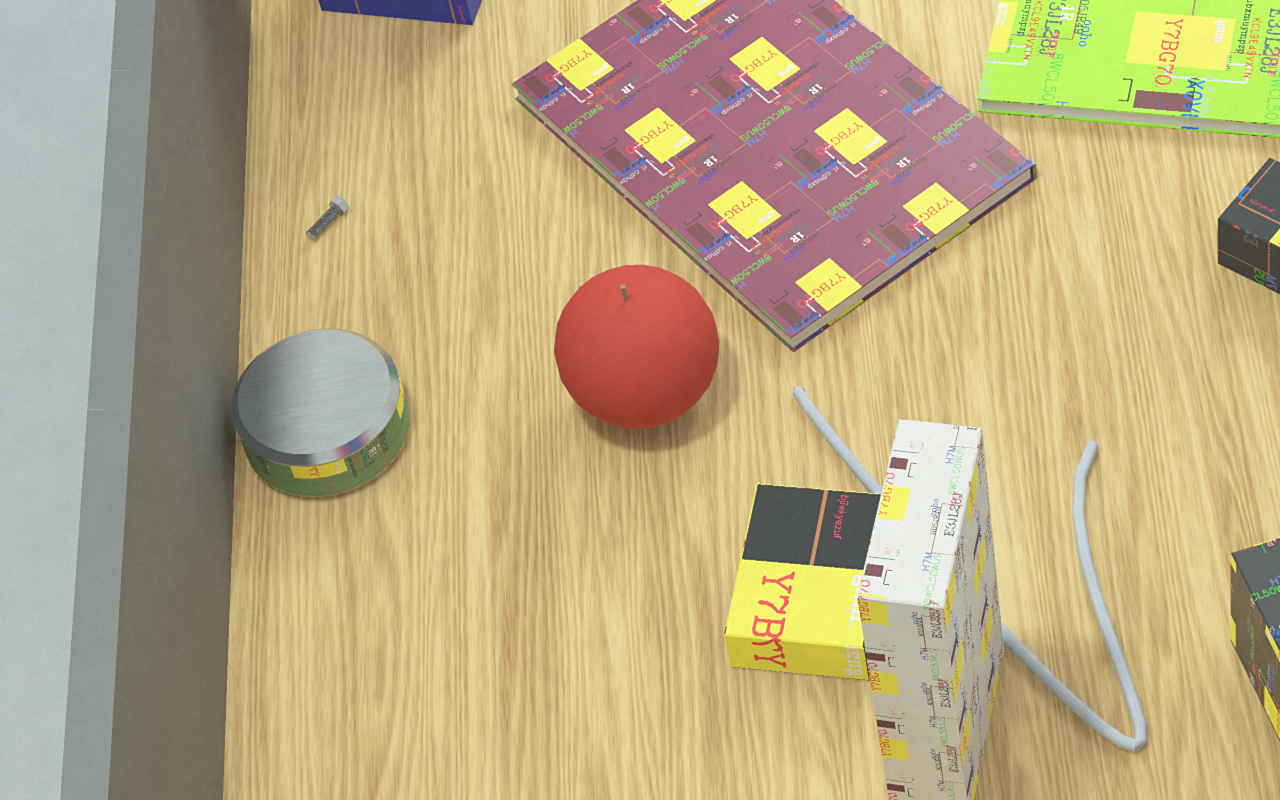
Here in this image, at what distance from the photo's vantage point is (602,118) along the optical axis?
1791 mm

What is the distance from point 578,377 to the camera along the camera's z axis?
5.379 feet

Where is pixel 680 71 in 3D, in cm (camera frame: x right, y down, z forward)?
(2.2, -17.5, 180.3)

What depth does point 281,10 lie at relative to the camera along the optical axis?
6.198 ft

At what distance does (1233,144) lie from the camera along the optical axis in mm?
1737

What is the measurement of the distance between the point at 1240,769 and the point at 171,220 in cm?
56.3

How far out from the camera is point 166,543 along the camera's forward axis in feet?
5.026

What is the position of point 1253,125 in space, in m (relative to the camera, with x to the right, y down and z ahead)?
(0.314, -0.140, 1.735)

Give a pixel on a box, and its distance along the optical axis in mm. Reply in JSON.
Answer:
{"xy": [802, 582], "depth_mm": 1578}

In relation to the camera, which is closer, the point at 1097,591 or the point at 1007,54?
the point at 1097,591

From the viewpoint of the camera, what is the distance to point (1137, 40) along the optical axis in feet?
5.821

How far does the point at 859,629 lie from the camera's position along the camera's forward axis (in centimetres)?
155.8

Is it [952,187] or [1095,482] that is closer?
[1095,482]

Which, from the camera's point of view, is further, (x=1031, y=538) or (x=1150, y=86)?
(x=1150, y=86)

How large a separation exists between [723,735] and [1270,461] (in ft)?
0.968

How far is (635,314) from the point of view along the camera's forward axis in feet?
5.347

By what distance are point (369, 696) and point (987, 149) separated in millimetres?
429

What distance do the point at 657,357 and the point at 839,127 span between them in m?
0.207
